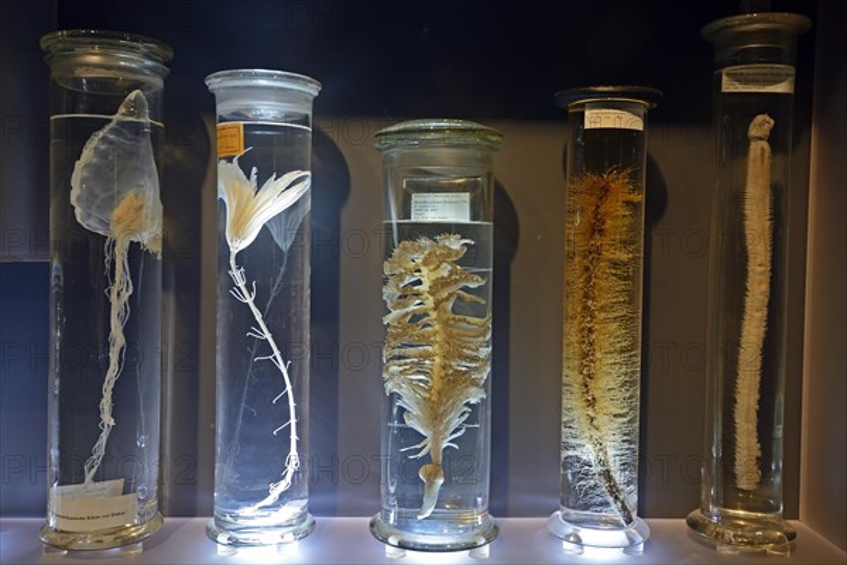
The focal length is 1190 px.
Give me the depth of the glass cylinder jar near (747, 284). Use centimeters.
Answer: ~97.8 centimeters
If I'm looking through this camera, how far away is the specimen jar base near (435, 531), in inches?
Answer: ~37.8 inches
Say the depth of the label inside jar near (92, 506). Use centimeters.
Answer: ~95.0 centimeters
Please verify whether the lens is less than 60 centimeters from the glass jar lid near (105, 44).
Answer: no
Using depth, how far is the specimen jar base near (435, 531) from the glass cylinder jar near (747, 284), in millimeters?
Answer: ~326 millimeters
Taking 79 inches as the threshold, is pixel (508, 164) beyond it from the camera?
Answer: no
